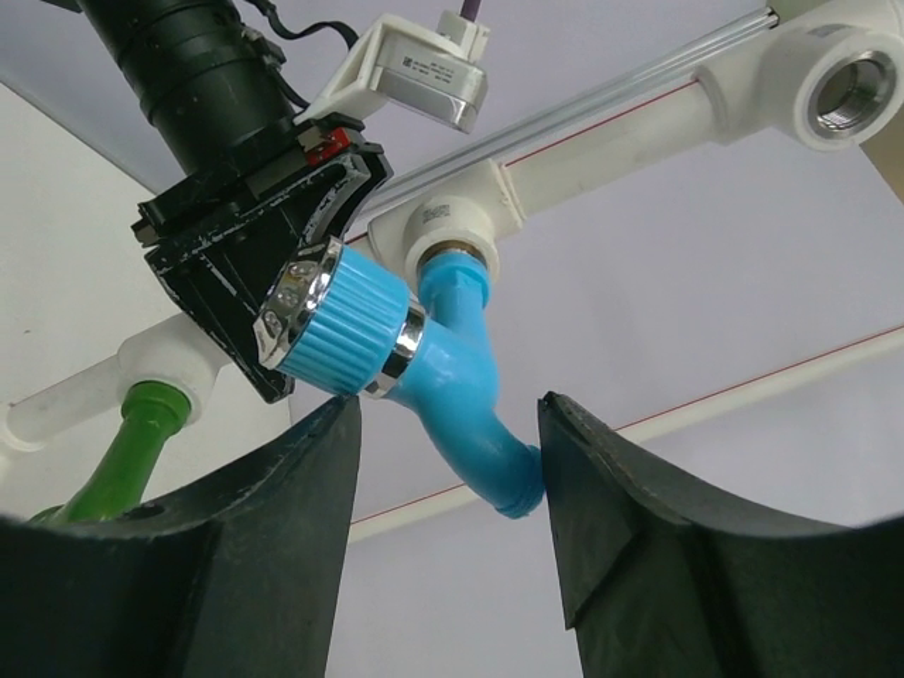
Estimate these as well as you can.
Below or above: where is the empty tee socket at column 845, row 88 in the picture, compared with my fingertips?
above
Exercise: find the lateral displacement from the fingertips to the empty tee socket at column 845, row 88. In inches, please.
5.4 right
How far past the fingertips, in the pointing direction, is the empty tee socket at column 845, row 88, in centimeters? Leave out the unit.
10.8
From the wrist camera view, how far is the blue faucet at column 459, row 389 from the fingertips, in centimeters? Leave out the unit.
0.8
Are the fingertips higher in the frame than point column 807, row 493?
yes
